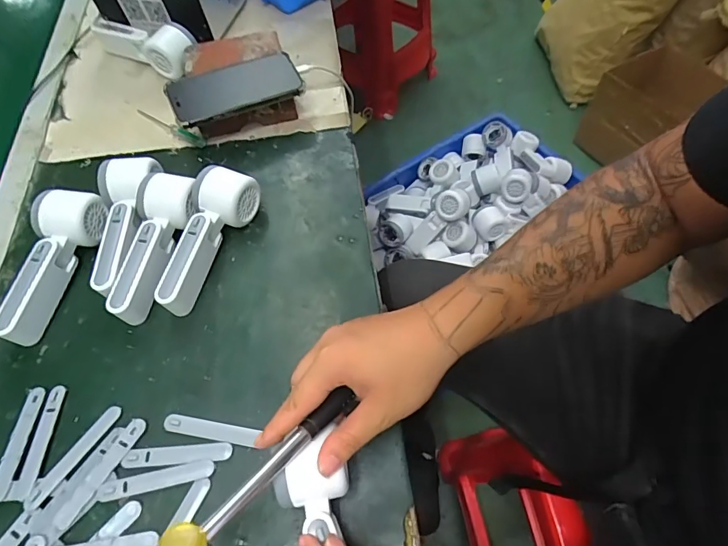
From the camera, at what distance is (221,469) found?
15.13 inches

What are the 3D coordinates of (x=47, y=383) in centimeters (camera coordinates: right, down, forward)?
(-30.1, 10.5, 42.7)

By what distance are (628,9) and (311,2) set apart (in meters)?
1.201

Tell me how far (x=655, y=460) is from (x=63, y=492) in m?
0.498

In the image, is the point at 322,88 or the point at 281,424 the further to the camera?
the point at 322,88

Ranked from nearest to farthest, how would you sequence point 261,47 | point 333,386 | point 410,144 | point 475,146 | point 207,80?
point 333,386 → point 207,80 → point 261,47 → point 475,146 → point 410,144

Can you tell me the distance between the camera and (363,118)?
1.664 meters

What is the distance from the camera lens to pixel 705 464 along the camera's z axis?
0.311m

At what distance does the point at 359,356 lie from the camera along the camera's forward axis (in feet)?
1.050

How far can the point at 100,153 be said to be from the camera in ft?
1.892

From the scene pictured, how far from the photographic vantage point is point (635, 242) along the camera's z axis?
1.114ft

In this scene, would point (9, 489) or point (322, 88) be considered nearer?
point (9, 489)

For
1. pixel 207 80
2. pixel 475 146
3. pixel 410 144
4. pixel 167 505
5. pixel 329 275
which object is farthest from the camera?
pixel 410 144

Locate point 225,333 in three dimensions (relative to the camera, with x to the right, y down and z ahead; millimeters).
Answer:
(-139, 61, 447)

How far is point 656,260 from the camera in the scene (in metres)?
0.350

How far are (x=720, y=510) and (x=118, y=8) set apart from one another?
2.907ft

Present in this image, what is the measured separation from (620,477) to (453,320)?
22.1cm

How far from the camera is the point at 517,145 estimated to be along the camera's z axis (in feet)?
3.353

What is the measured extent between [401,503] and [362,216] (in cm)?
29.7

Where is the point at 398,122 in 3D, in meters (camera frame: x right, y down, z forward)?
(0.135, -0.574, 1.664)

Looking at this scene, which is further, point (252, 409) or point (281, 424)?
point (252, 409)

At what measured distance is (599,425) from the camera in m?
0.426

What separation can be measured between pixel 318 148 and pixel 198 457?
37.8cm
